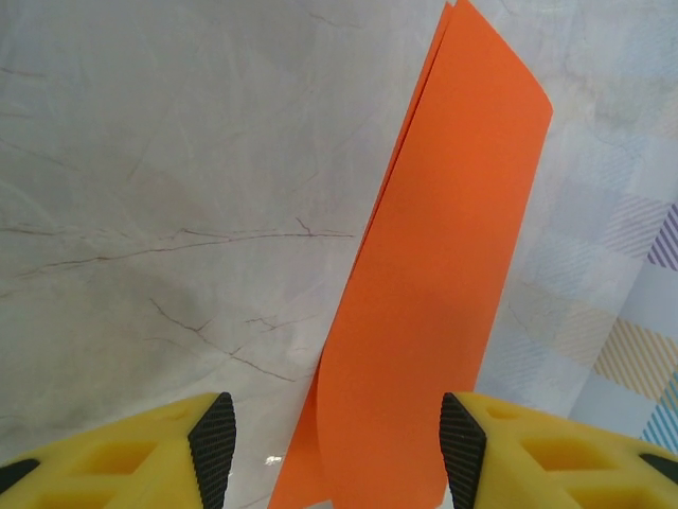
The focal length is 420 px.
| foreground pick, the spot at (460,452) vs the spot at (576,223) | the spot at (460,452) |
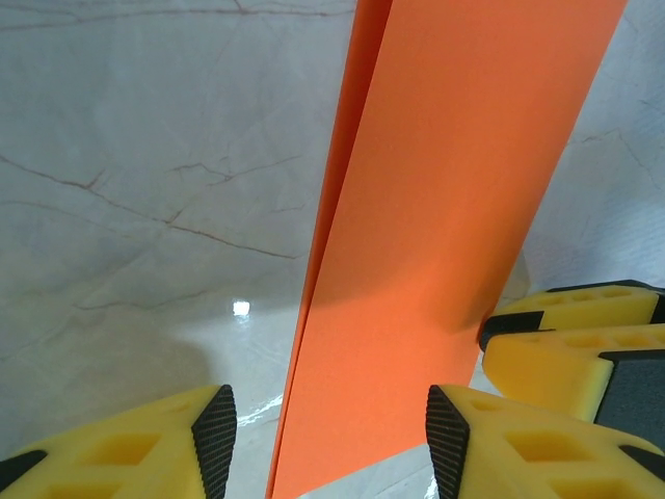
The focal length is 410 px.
| foreground pick, the spot at (21,335) vs the spot at (323,216) | the spot at (21,335) |
